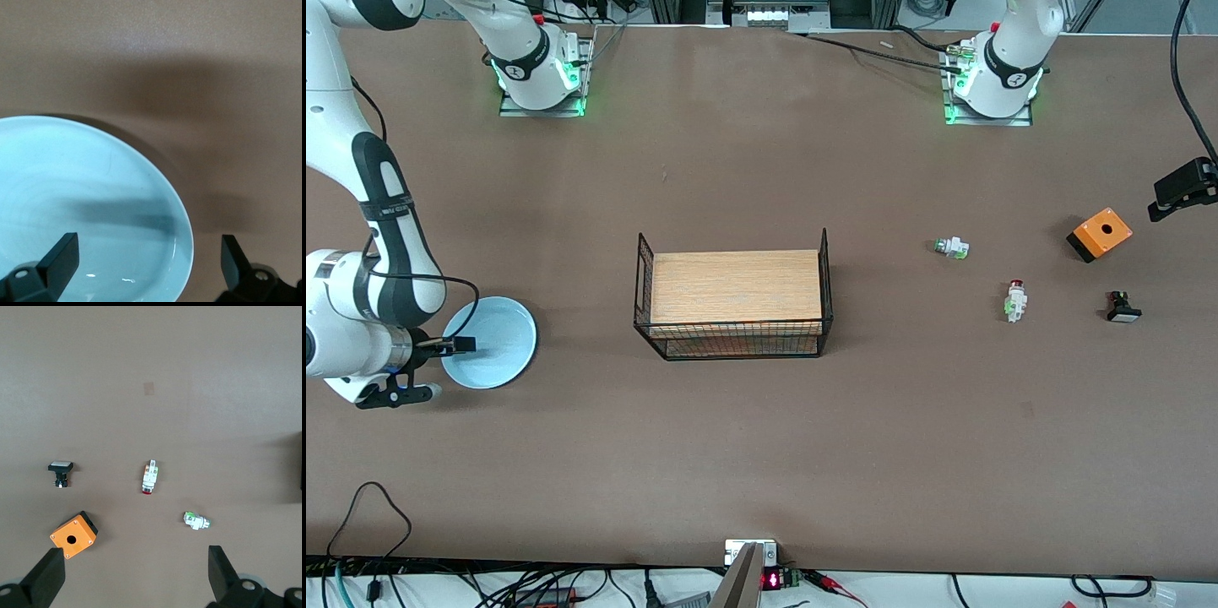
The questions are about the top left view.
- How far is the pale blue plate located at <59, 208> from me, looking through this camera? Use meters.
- 0.179 meters
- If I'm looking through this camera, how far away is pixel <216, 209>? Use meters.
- 0.172 meters
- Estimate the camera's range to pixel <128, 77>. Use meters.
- 0.147 meters
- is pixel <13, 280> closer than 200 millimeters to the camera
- yes
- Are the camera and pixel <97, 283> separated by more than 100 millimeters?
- yes
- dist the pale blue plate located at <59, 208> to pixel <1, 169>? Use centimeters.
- 4.7 centimeters
